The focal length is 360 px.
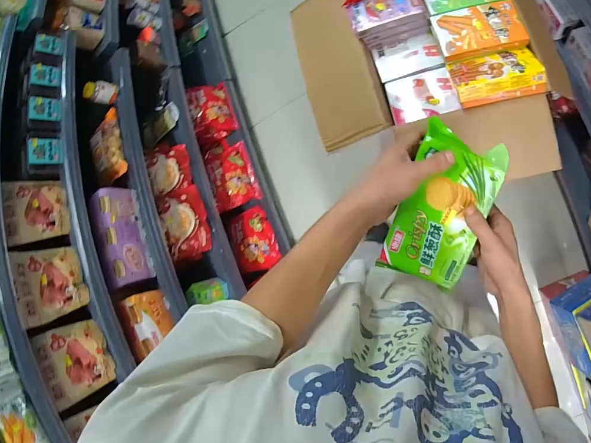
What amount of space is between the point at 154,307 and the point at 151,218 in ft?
0.835

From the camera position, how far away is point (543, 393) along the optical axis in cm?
32.0

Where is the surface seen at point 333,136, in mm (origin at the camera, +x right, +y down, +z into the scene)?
(70, -170, 709)

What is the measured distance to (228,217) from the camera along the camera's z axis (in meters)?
1.545

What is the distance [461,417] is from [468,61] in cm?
58.4

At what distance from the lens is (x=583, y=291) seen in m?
0.780

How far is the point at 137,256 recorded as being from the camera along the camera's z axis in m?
0.915

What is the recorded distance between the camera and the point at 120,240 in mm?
878

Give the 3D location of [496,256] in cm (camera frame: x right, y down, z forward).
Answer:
(22.2, 3.6, 35.8)

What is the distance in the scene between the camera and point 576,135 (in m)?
0.964

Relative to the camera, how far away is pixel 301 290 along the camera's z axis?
397 mm

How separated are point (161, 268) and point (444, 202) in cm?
80.6

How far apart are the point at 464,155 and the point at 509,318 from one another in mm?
202

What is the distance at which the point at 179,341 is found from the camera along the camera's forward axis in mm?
329

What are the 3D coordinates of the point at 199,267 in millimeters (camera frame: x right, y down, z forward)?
(-325, 143, 1181)

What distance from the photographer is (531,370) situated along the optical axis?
1.086ft
